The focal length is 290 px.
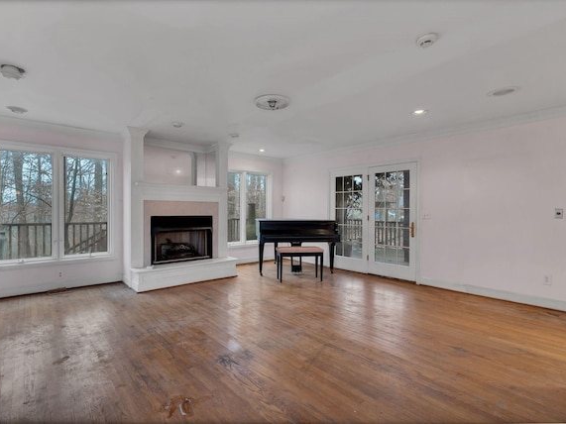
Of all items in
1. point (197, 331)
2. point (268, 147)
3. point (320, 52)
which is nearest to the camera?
point (320, 52)

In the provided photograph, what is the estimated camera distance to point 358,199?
19.4 feet

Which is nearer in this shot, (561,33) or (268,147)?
(561,33)

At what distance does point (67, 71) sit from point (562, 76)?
457 cm

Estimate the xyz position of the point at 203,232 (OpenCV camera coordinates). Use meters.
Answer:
(-1.48, 0.38, 5.44)

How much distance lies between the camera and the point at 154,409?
1827 millimetres

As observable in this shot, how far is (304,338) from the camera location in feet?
9.42

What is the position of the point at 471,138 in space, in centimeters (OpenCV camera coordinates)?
(277, -109, 443)

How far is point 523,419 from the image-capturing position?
5.90 ft

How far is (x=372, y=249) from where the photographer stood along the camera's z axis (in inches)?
224

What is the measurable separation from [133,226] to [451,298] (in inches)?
192

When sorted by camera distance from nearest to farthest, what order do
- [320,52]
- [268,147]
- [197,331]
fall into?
[320,52] < [197,331] < [268,147]

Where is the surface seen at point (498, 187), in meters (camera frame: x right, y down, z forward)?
(2.99, -0.34, 4.20)

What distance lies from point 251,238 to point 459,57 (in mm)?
5314

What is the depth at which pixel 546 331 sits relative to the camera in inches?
123

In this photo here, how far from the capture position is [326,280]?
204 inches

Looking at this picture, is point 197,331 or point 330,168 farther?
point 330,168

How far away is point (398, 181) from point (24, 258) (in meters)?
6.09

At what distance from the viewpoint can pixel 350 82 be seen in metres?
2.90

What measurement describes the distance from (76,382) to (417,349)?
2765 mm

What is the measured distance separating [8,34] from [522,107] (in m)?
5.14

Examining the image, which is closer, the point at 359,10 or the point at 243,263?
the point at 359,10

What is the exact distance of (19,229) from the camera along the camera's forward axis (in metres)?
4.13
